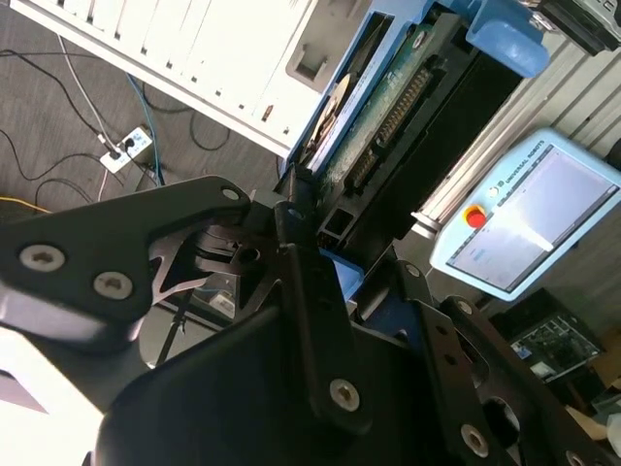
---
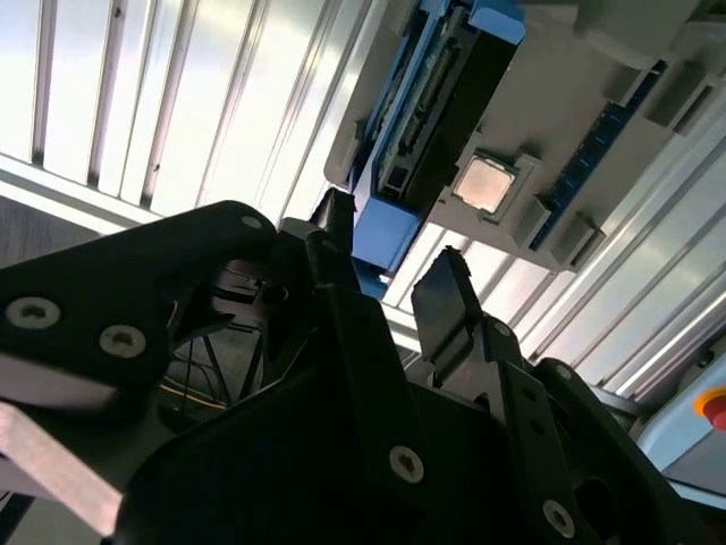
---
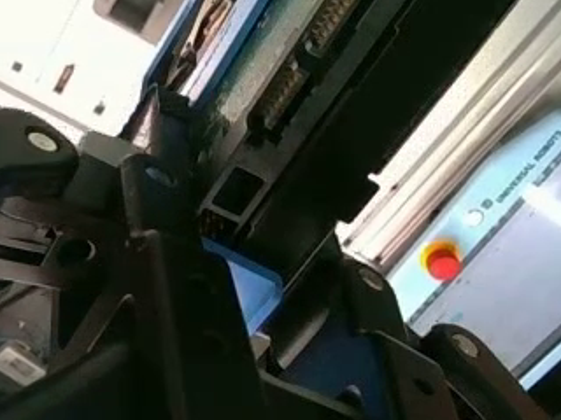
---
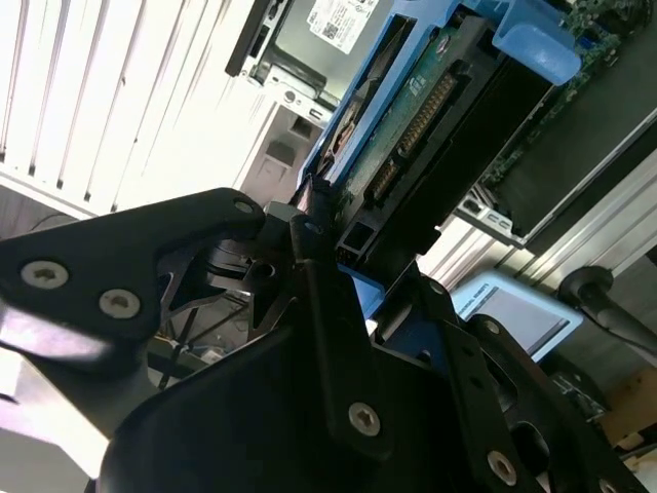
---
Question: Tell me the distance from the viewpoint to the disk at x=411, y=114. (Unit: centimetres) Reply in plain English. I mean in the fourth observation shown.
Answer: I'd estimate 11.3 cm.

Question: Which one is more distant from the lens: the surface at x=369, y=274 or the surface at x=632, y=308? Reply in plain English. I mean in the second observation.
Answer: The surface at x=632, y=308, it's more distant.

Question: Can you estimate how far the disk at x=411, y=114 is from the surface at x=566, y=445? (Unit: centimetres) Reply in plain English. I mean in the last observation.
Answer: I'd say 8.8 cm.

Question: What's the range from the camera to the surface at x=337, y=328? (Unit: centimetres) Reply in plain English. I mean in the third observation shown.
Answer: 11.9 cm, roughly.

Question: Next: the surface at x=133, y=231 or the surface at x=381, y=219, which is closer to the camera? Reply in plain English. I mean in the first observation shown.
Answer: The surface at x=133, y=231 sits closer.

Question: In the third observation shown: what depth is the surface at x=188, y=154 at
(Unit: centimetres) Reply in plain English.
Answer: About 13.2 cm from the camera.

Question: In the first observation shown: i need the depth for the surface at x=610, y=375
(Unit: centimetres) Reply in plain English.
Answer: Roughly 190.9 cm.

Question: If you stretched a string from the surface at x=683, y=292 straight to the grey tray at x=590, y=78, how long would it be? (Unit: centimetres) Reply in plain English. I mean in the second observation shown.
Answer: It comes to 21.0 cm.

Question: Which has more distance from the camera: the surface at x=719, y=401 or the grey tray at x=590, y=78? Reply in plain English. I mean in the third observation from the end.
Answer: The surface at x=719, y=401 is further away.

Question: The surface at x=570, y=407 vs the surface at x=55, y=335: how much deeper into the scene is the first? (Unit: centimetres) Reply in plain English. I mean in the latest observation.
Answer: by 3.7 cm

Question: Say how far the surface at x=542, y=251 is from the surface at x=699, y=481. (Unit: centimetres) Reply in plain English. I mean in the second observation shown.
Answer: roughly 32.4 cm

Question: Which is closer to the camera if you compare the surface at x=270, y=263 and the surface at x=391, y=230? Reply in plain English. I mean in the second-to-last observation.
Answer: Should be the surface at x=270, y=263.

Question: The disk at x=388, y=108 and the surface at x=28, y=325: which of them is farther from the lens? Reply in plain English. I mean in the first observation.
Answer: The disk at x=388, y=108 lies farther out.

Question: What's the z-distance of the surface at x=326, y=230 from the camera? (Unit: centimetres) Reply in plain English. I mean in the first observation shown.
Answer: Around 12.4 cm.

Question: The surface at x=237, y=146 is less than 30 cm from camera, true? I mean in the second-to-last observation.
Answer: Yes

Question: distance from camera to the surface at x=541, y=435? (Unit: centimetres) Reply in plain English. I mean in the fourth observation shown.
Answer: 9.2 cm or so.

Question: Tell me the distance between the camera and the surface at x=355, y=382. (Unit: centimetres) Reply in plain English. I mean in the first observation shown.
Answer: About 6.8 cm.

